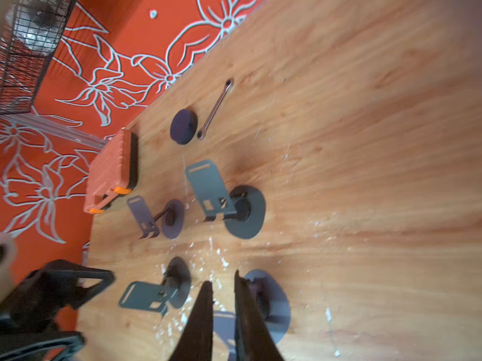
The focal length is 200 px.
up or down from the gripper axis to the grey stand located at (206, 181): down
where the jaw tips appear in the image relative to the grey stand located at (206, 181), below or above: below
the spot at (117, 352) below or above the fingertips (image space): below
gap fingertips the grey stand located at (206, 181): 19 cm
